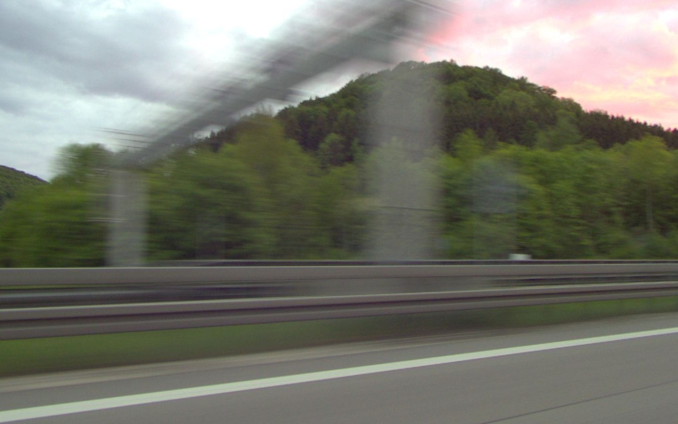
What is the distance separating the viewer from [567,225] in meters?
64.6

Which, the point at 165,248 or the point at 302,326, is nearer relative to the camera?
the point at 302,326

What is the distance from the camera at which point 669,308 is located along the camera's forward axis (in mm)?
15045

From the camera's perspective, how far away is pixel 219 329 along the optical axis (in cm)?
813

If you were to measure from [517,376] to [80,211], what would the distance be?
129 feet

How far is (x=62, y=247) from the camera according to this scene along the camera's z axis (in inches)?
1502

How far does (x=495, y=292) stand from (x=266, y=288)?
4.19 m

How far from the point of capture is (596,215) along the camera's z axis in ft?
259

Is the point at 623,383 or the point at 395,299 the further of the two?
the point at 395,299

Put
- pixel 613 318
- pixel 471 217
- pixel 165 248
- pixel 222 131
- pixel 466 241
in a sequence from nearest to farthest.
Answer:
pixel 613 318 < pixel 222 131 < pixel 165 248 < pixel 466 241 < pixel 471 217

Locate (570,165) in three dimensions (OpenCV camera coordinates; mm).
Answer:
(29262, -5608, 74146)

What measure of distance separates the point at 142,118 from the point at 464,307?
1854 cm

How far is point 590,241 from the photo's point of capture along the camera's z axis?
64.8 meters

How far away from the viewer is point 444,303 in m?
9.16

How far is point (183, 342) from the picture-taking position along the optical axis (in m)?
7.81

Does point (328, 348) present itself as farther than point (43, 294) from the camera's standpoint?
No

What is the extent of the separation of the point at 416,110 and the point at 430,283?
3.39 meters

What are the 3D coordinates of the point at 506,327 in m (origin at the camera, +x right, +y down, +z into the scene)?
(3.04, 2.05, 10.35)

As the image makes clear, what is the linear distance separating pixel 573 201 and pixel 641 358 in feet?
211

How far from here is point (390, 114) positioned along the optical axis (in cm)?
1082

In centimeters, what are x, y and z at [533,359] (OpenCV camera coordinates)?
(254, 188, 746)

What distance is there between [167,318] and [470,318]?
607 cm

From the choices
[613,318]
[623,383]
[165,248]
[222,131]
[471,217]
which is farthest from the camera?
[471,217]
